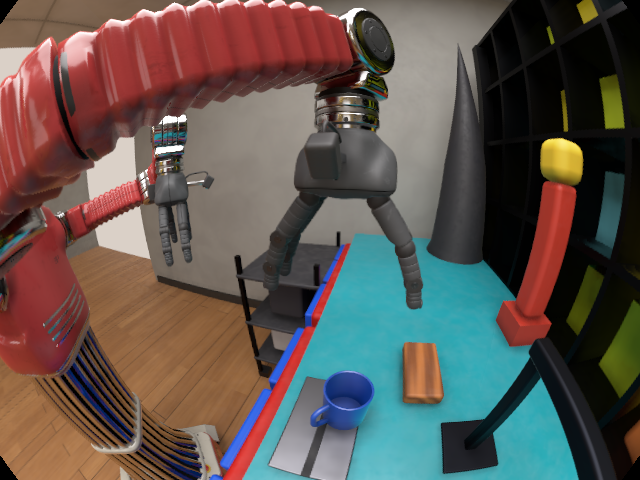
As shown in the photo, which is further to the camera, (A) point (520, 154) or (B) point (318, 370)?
(A) point (520, 154)

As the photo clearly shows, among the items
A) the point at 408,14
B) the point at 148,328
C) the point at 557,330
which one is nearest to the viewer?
the point at 557,330

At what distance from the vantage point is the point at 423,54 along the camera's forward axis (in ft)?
3.746

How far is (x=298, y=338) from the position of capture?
68.8 centimetres

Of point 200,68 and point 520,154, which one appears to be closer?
point 200,68

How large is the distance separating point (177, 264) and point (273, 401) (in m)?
2.450

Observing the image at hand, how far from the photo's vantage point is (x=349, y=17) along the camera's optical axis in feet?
0.400

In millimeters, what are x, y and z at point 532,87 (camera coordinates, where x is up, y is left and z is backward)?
(602, -839, -493)

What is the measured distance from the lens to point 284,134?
1.591 metres

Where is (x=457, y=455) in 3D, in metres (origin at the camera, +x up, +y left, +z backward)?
(-0.396, -0.253, -0.239)

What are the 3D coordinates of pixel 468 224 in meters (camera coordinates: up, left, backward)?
(0.078, -0.749, -1.007)

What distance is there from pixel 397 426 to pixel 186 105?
0.555 m

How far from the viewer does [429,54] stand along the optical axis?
112.9 centimetres

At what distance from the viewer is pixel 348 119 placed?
166 millimetres

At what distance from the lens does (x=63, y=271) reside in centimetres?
32.3

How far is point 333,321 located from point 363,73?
665 millimetres

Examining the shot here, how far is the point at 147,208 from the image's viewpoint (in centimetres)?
223.3

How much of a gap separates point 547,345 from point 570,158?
497 millimetres

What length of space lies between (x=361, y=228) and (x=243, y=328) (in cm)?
131.1

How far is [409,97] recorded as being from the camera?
1287 millimetres

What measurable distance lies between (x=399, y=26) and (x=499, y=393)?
205.1 cm

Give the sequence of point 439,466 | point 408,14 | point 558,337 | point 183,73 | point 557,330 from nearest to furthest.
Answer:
point 183,73
point 439,466
point 558,337
point 557,330
point 408,14
